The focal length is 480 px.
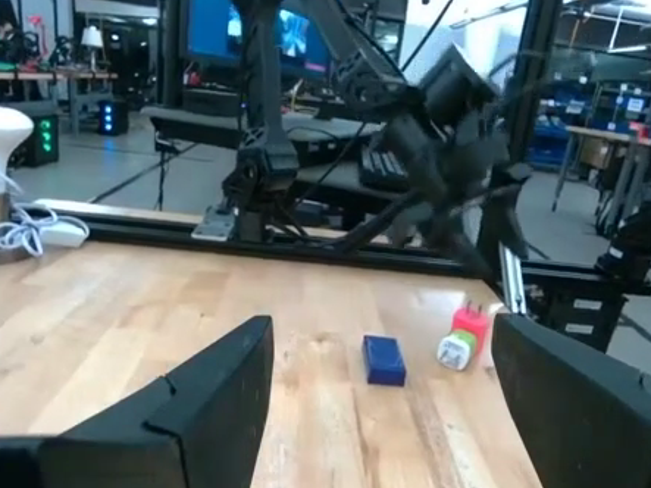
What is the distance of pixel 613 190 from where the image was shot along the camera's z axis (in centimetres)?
446.6

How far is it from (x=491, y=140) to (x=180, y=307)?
0.37 metres

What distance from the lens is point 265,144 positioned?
64.8 cm

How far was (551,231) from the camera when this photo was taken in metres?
3.97

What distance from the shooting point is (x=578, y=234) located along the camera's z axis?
3971 mm

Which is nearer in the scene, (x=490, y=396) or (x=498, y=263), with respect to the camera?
(x=490, y=396)

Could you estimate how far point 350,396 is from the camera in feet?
1.35

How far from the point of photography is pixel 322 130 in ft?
3.58

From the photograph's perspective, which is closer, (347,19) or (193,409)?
(193,409)

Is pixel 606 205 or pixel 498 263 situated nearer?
pixel 498 263

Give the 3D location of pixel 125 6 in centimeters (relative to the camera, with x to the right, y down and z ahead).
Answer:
(-208.1, -247.3, 499.7)

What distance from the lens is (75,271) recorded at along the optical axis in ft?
1.91

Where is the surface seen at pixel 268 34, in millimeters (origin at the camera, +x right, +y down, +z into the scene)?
(-75, -275, 628)

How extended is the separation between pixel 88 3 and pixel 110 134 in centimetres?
133.2

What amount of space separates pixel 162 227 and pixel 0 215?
0.20 m

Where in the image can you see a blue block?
(381, 359)

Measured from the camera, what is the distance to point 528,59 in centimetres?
63.0

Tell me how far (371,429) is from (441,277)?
1.234 ft
